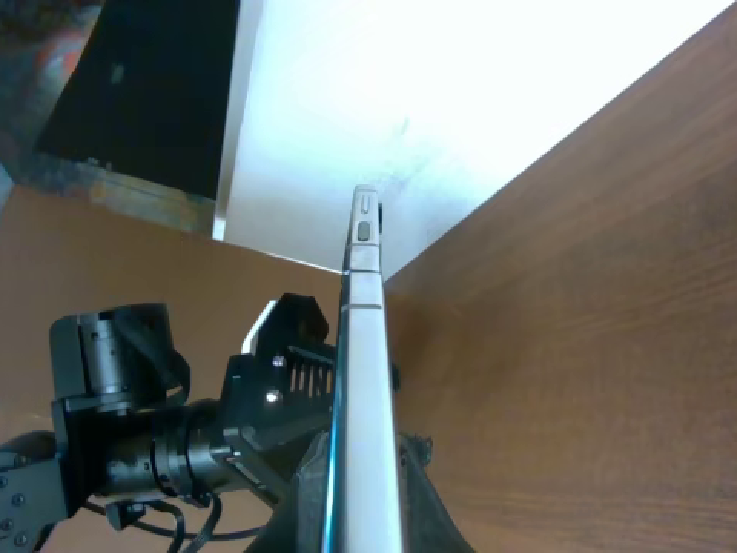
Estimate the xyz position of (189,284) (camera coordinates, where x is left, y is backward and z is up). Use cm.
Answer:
(35.2, -98.4, -1.7)

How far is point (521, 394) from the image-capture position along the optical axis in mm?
520

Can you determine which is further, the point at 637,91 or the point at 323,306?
the point at 323,306

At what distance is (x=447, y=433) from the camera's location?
64.2 cm

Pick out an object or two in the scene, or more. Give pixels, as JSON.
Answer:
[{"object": "phone", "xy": [364, 338]}]

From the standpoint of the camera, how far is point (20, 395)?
85.6 cm

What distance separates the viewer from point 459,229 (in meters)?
0.788

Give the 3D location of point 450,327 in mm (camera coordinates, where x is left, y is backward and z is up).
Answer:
(-120, -726, -75)

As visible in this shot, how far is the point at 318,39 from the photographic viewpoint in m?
0.513

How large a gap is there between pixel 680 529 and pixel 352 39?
1.626 ft

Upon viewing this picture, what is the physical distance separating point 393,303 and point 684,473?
0.693 m

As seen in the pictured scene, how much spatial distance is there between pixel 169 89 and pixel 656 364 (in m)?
0.713

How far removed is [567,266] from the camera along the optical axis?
507 millimetres

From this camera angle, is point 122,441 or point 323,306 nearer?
point 122,441

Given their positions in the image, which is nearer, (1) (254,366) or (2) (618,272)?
(1) (254,366)

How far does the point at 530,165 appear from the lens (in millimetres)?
636

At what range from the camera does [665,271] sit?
0.388 metres

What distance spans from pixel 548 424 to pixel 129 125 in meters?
0.777
